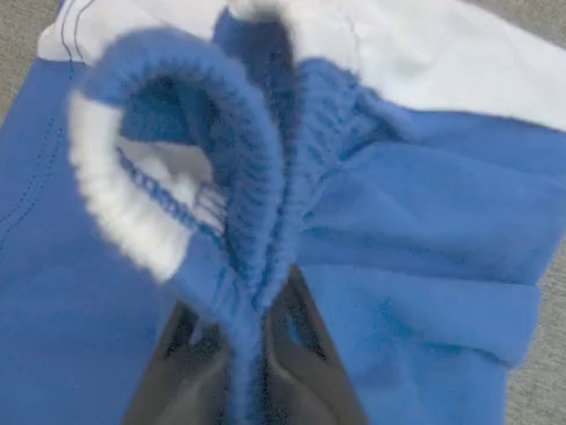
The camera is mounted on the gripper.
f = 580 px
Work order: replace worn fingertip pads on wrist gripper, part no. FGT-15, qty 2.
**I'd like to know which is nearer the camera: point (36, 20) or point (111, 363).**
point (111, 363)

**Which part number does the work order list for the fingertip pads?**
The work order lists part number FGT-15.

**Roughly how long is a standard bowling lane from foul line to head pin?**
About 18.3 m (60 ft)

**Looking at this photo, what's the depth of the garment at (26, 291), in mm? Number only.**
191

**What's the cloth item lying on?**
It's lying on a grey, textured surface.

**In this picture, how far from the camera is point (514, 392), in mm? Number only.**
192

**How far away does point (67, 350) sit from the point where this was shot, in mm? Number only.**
186

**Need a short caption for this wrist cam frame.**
Gripper pinching a folded garment

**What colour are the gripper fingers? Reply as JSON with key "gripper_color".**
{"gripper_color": "black"}

